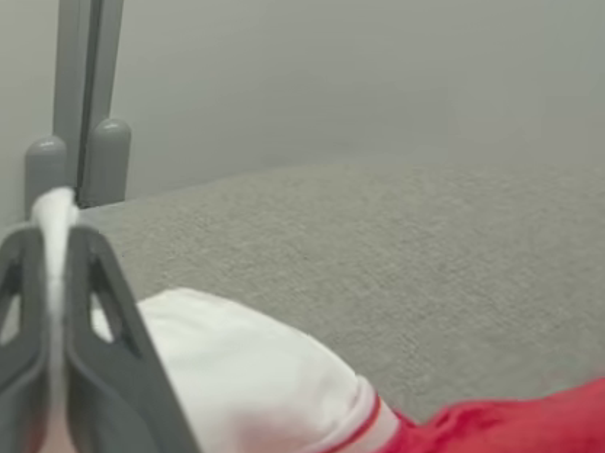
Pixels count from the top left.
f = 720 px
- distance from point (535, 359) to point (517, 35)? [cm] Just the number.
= 60.5
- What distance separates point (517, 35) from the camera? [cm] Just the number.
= 84.5
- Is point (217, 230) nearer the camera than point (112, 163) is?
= Yes
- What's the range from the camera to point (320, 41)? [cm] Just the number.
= 70.0
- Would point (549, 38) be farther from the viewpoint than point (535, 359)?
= Yes
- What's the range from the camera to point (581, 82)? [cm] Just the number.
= 95.5
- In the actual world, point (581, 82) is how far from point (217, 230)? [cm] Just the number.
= 72.5
